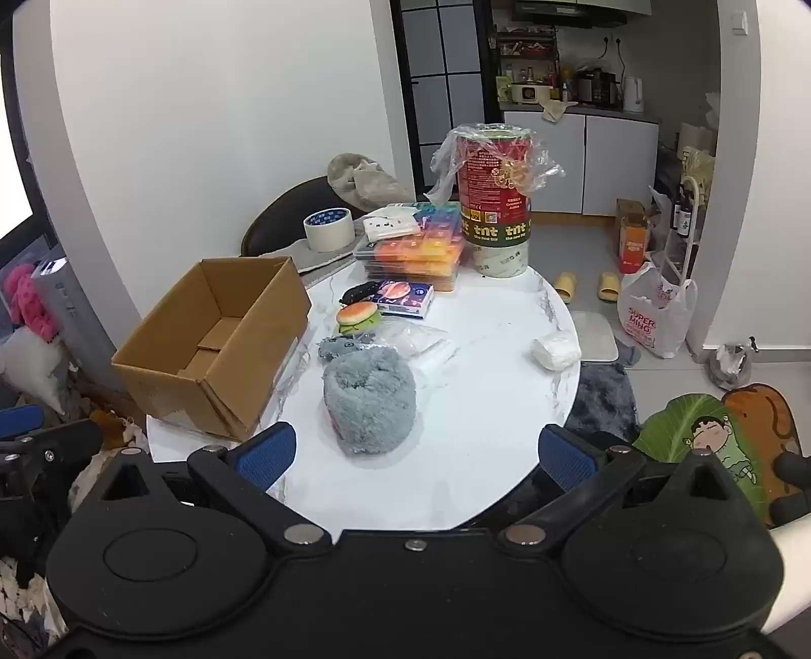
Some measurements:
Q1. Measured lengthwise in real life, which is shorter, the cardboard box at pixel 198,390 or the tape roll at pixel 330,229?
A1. the tape roll

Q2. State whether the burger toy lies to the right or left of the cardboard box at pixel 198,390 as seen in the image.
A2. right

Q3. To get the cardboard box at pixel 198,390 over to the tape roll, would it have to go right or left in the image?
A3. right

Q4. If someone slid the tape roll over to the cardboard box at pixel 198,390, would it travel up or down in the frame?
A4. down

